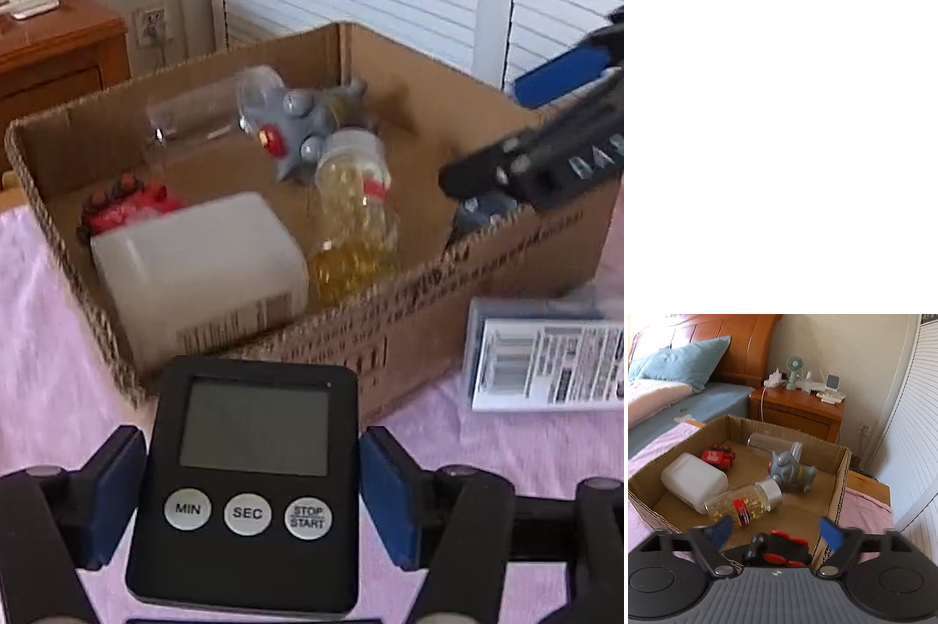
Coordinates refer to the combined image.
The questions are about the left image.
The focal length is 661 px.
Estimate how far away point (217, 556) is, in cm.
12.2
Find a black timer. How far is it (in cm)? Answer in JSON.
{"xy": [253, 487], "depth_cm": 13.1}
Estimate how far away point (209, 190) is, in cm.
40.4
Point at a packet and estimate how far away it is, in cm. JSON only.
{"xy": [563, 354], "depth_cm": 26.0}
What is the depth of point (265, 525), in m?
0.13
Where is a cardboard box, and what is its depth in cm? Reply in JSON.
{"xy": [423, 335], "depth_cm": 26.1}
